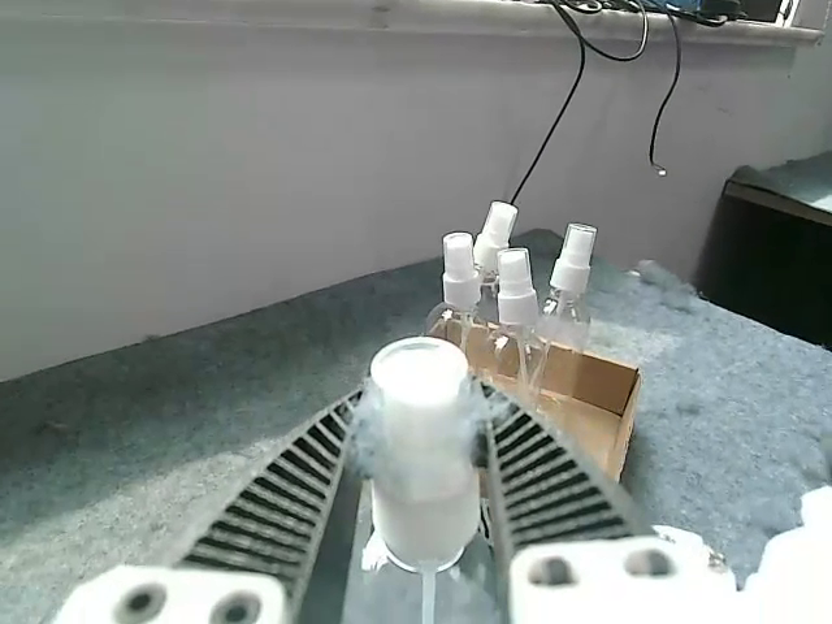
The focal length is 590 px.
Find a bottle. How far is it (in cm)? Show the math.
Position in the image: (495, 234)
Opposite edges: (479, 315), (500, 201)
Apparent size = √((500 - 479)² + (315 - 201)²) = 116 px
Physical size ≈ 7.8 cm
Distance = focal length · physical size / apparent size = 590 · 7.8 / 116 = 39.7 cm
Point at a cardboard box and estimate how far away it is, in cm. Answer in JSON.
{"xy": [599, 410], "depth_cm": 44.7}
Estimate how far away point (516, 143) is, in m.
0.69
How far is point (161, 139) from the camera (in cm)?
42.9
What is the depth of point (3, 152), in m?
0.37
